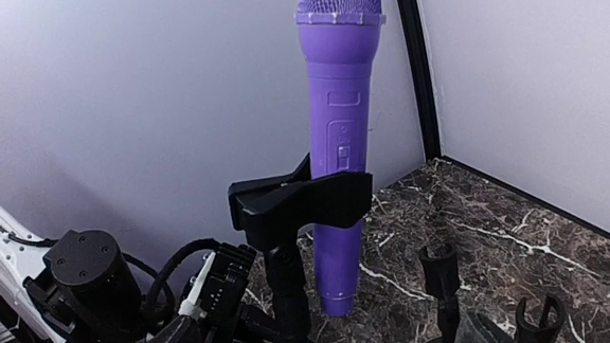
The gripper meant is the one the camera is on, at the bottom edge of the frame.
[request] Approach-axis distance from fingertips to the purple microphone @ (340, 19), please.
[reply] 118 mm.
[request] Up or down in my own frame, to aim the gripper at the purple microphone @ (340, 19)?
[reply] Up.
